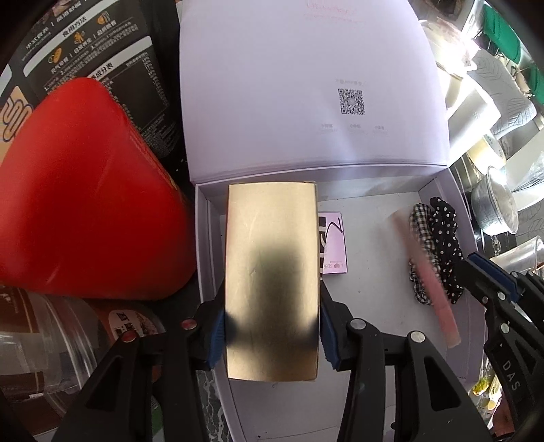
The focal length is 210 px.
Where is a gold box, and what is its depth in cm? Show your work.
Position in the image: (272, 237)
Opposite edges: (225, 281), (319, 281)
Apparent span = 319 − 225 = 94 px
Physical span ≈ 4.3 cm
Distance from the camera = focal length × physical span / apparent span = 210 × 4.3 / 94 = 9.6 cm
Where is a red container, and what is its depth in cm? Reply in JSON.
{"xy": [95, 220], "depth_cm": 5.5}
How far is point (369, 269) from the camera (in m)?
0.166
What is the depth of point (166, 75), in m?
0.110
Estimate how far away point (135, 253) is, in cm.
8.4
